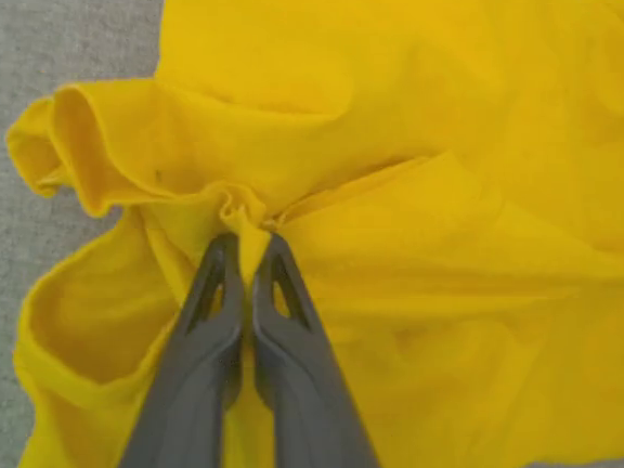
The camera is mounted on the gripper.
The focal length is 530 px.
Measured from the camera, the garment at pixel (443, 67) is 15 centimetres away.
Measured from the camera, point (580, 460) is 17 centimetres away.
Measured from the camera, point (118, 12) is 13 centimetres away.
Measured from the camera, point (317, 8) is 14 centimetres away.
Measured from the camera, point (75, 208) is 12 centimetres away.
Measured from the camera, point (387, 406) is 14 centimetres away.
